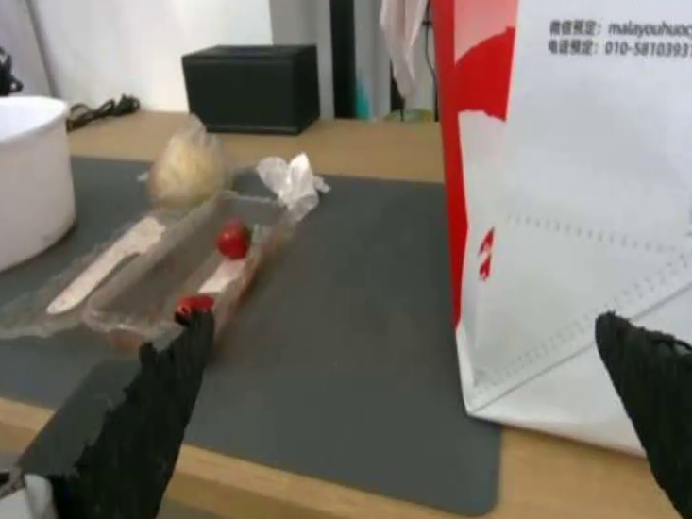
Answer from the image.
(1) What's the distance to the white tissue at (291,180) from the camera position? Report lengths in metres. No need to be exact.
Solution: About 0.52 m.
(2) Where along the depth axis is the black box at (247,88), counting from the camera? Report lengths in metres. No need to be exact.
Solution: Estimated at 0.76 m.
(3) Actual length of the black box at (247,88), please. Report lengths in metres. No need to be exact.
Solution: Roughly 0.23 m at its longest.
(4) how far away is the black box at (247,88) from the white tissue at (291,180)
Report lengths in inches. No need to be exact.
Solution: Straight line: 13 in.
